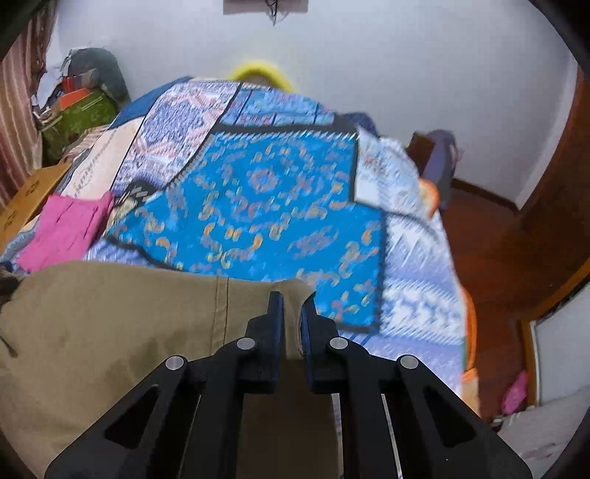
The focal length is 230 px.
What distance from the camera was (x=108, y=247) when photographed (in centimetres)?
14.4

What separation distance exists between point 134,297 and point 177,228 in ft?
0.258

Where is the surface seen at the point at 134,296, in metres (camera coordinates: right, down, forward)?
(-0.102, 0.034, 0.122)

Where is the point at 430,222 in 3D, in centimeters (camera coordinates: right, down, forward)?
(17.6, -2.7, 24.2)

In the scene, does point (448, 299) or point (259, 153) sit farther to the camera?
point (259, 153)

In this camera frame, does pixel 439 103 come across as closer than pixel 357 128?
No

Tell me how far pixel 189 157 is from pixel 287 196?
18.2 centimetres

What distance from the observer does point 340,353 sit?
0.072 meters

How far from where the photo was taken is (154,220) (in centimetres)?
17.8

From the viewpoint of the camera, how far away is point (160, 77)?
35.45 inches

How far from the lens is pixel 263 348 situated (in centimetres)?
7.8

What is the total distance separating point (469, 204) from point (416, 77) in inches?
34.79

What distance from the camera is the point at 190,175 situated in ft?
0.903

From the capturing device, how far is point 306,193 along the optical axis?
9.12 inches

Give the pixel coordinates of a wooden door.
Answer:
(546,206)

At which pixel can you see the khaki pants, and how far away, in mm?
(111,324), 106 mm

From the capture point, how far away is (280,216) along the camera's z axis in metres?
0.214

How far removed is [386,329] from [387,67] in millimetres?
1206

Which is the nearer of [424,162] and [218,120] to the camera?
[218,120]
